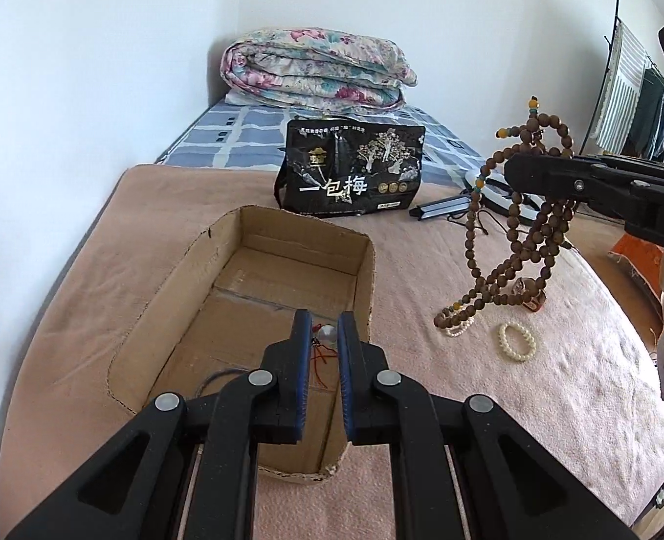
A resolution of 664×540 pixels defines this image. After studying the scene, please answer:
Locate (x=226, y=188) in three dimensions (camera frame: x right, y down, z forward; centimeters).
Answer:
(-17.7, -13.5, 46.9)

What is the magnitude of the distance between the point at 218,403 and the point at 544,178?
5.82 inches

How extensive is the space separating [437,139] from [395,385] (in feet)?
3.727

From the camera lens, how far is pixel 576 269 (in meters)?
0.475

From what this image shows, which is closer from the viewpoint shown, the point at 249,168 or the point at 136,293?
the point at 136,293

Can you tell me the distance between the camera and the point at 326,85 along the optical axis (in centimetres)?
95.8

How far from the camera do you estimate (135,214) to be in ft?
1.252

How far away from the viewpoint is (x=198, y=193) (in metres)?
0.449

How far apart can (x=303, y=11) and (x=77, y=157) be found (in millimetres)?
1341

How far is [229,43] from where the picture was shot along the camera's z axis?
99.1 cm

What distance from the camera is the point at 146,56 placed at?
398 mm

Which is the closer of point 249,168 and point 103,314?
point 103,314

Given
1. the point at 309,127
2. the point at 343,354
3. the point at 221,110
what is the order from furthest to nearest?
the point at 221,110, the point at 309,127, the point at 343,354

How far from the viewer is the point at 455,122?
5.095 ft

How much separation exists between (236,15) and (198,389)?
1522mm

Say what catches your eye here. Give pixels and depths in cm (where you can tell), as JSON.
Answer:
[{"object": "folded floral quilt", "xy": [316, 68], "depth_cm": 90.5}, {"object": "clothes rack", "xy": [633, 100]}, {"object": "small silver bead", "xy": [326, 335]}, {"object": "black snack bag", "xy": [352, 174], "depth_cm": 43.4}, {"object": "red watch", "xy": [532, 300]}, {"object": "open cardboard box", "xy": [223, 247], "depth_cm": 32.8}]

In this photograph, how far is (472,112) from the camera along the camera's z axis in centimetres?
151.1

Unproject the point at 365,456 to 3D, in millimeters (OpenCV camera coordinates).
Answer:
(28, 156, 215)
